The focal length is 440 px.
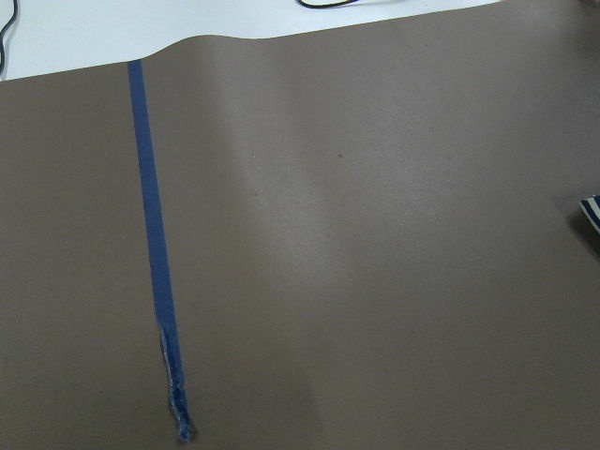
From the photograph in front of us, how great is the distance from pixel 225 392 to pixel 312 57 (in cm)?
23.9

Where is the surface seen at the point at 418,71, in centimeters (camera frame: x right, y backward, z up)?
(8.7, -32.0, 11.5)

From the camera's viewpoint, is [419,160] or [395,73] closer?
[419,160]

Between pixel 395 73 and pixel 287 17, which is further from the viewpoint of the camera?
pixel 287 17

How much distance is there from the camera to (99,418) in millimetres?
211

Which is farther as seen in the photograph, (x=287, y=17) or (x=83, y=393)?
(x=287, y=17)

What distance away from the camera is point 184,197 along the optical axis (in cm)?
26.8

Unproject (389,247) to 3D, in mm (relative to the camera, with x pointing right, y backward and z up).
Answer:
(52, -256, -11)

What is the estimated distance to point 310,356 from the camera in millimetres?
226

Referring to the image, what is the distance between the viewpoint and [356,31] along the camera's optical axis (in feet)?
1.109

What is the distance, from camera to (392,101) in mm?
307

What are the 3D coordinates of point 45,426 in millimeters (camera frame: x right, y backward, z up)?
(-123, -209, -96)

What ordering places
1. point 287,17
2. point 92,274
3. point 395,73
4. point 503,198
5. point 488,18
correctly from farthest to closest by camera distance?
point 287,17
point 488,18
point 395,73
point 503,198
point 92,274

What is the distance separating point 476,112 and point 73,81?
28.4cm

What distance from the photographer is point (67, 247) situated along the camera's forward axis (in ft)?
0.824

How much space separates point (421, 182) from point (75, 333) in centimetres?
21.8

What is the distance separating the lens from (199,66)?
0.315m

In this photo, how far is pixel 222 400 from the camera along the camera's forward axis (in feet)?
0.708

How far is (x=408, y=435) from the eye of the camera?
0.211m

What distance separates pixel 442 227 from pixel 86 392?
0.702ft

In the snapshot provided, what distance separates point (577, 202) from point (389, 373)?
0.539ft

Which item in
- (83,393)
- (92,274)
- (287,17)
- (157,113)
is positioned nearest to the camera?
(83,393)

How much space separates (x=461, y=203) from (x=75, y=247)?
0.761 ft
